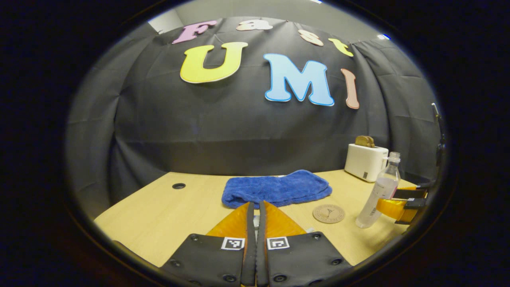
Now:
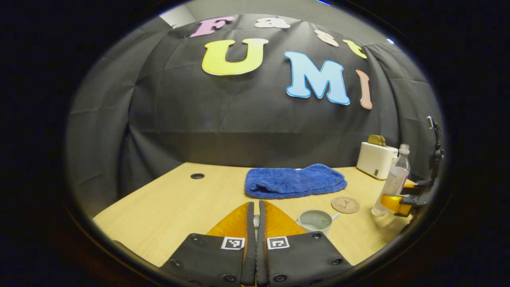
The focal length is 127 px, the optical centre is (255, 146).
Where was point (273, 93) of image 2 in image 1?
[251, 99]
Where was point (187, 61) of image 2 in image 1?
[166, 69]
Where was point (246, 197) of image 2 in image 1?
[223, 207]
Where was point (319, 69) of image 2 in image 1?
[301, 70]
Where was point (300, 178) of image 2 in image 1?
[280, 186]
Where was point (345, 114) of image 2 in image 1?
[330, 115]
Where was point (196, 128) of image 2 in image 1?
[176, 138]
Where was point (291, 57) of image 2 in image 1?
[271, 60]
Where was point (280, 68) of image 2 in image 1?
[259, 71]
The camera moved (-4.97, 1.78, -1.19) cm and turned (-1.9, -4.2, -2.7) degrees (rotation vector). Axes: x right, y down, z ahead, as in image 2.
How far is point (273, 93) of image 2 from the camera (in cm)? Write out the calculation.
In image 1: (251, 99)
Lens distortion: too large to triangulate
Depth ≈ 53.3 cm
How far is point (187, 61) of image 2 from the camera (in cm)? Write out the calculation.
In image 1: (166, 69)
Lens distortion: too large to triangulate
Depth ≈ 45.7 cm
